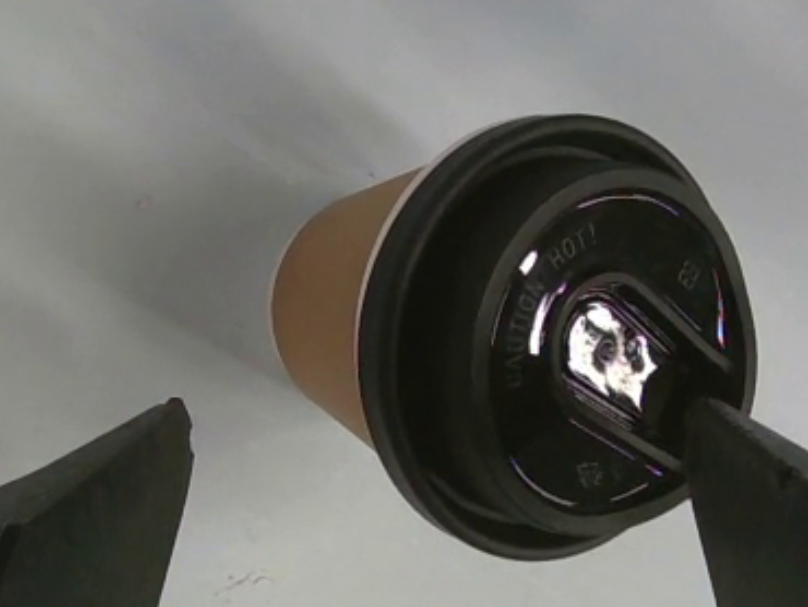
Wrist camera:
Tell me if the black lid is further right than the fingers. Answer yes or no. Yes.
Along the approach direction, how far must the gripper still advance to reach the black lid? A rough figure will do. 2 cm.
